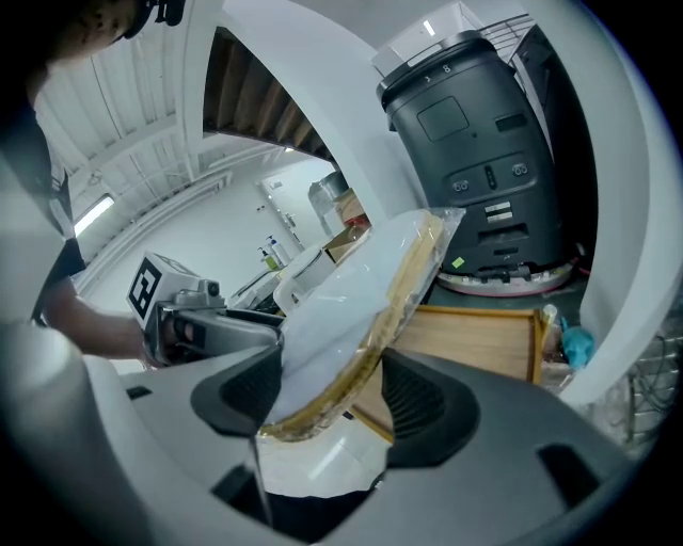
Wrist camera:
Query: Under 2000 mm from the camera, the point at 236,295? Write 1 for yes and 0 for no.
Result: 1
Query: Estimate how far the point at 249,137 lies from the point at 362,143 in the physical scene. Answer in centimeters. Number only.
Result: 195.5
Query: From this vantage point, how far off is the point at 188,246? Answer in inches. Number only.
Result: 86.5
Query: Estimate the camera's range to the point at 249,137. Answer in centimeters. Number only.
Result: 156.6
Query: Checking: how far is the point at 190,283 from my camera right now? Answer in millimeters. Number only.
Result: 152
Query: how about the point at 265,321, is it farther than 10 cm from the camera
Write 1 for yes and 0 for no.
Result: 1
